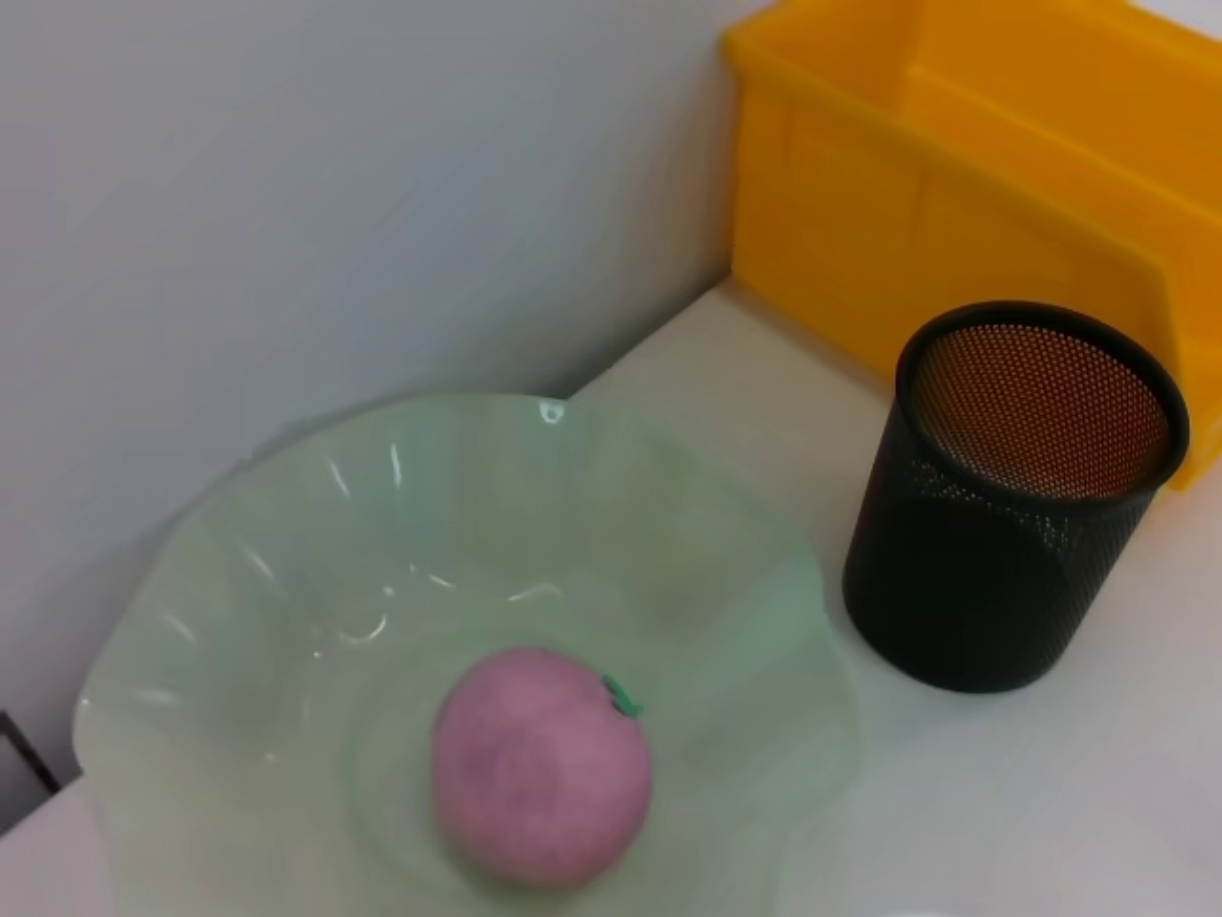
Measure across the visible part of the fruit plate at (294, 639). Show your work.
Real size ≈ 21.1 cm
Edges: (102, 656), (835, 656)
Size in pixels = 835 - 102 = 733 px
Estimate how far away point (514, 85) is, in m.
0.373
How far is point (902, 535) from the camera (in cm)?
36.0
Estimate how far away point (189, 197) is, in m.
0.313
